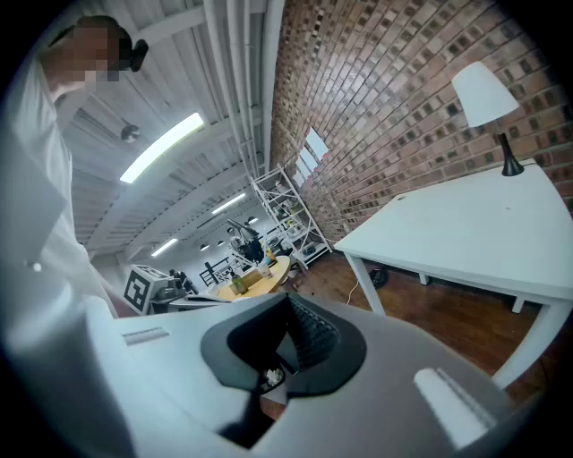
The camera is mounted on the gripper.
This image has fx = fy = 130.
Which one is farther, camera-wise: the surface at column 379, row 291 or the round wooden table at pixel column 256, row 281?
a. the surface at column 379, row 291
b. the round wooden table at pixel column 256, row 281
a. the surface at column 379, row 291
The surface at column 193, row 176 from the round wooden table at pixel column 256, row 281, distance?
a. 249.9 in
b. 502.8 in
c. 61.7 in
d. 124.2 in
d. 124.2 in
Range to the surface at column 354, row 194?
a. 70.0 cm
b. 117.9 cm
b. 117.9 cm
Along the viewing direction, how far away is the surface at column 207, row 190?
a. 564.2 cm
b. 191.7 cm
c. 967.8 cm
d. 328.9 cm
d. 328.9 cm
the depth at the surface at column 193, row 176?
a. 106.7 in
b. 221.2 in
a. 106.7 in
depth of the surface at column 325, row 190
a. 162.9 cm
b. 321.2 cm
a. 162.9 cm
